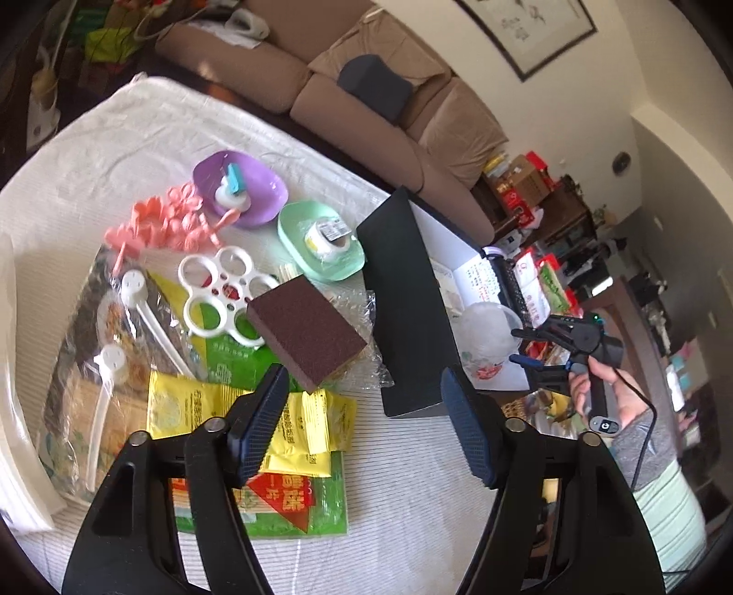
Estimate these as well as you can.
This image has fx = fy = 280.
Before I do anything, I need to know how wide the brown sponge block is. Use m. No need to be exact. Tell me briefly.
It measures about 0.09 m.
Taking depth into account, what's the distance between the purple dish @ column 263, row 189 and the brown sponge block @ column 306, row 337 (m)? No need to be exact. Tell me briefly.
It comes to 0.24 m.
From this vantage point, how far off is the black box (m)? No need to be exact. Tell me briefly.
Somewhere near 0.33 m.
